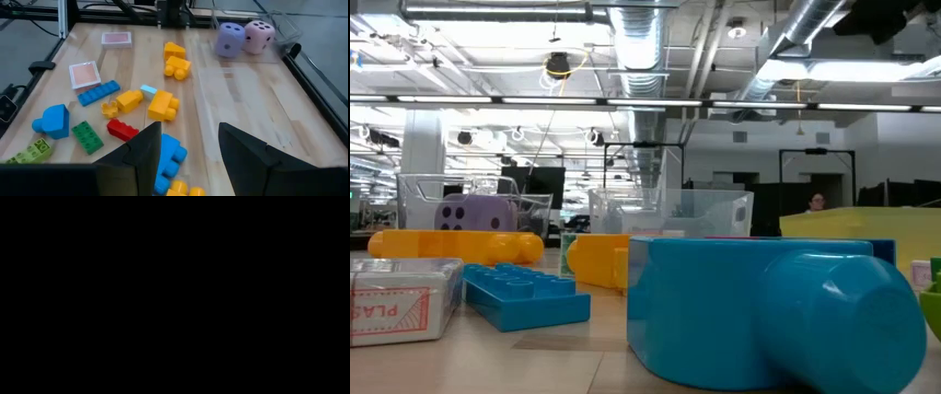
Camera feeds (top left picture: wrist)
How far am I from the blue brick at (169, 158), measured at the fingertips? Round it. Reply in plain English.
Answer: The blue brick at (169, 158) is 0.22 m away.
